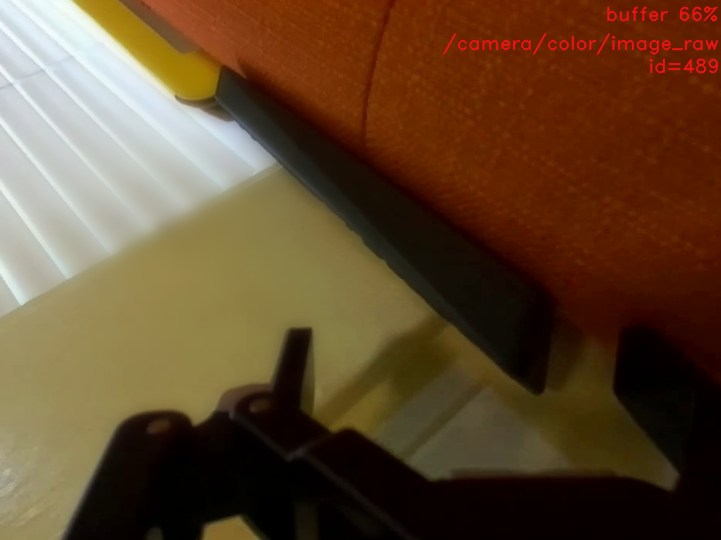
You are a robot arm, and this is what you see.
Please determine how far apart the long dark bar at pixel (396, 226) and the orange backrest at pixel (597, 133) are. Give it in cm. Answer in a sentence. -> Going straight from the long dark bar at pixel (396, 226) to the orange backrest at pixel (597, 133) covers 7.2 centimetres.
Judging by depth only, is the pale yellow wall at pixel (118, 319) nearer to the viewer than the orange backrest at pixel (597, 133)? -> No
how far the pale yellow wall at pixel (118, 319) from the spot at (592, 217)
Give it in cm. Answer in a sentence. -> The real-world distance between the pale yellow wall at pixel (118, 319) and the spot at (592, 217) is approximately 17.6 centimetres.
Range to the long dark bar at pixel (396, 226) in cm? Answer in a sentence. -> The long dark bar at pixel (396, 226) lies at roughly 19.5 centimetres from the camera.
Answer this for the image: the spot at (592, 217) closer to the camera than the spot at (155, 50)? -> Yes
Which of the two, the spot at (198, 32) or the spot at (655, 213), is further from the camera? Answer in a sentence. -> In this photo, of the spot at (198, 32) and the spot at (655, 213), the more distant one is the spot at (198, 32).
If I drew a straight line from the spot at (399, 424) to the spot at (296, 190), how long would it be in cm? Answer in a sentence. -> The distance of the spot at (399, 424) from the spot at (296, 190) is about 12.7 centimetres.
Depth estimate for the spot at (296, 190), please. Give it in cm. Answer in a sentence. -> The estimated depth of the spot at (296, 190) from the camera is 27.3 centimetres.
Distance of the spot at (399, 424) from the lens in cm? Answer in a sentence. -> The depth of the spot at (399, 424) is 19.7 centimetres.
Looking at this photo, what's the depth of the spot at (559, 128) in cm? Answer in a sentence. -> Seen from the camera, the spot at (559, 128) lies at a depth of 15.2 centimetres.
